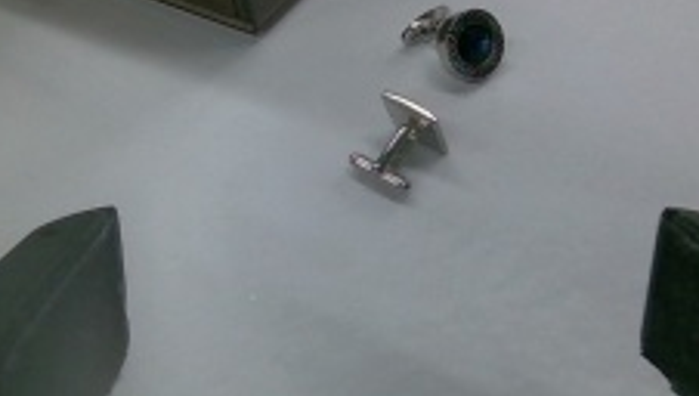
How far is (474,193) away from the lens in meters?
0.16

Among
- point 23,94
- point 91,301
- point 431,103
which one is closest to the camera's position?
point 91,301

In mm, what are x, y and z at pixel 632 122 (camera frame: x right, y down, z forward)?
(69, -18, 166)

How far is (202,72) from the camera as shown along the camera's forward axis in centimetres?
19.8

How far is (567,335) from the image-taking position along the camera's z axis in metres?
0.14

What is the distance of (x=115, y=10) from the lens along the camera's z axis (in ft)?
0.73

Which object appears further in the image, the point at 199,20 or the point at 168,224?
the point at 199,20

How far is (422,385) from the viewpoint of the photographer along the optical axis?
0.13m

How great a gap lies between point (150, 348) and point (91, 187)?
5.3 centimetres

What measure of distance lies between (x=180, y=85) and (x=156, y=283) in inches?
2.60

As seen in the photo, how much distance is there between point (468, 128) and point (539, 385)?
0.07m

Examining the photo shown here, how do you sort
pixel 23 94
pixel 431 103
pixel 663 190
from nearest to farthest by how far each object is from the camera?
pixel 663 190
pixel 431 103
pixel 23 94

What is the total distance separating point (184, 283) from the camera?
15.5 cm

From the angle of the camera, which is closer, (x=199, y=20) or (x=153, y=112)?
(x=153, y=112)

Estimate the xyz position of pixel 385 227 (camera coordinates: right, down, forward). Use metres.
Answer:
(0.008, 0.007, 0.157)

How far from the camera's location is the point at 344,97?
184mm

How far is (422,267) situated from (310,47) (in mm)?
81

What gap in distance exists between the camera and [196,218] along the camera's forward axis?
0.17 meters

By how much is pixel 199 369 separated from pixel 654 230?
0.10m

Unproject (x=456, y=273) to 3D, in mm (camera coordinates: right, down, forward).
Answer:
(23, 17, 148)

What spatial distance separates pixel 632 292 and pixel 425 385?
0.154 feet

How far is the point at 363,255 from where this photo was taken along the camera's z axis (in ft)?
0.51
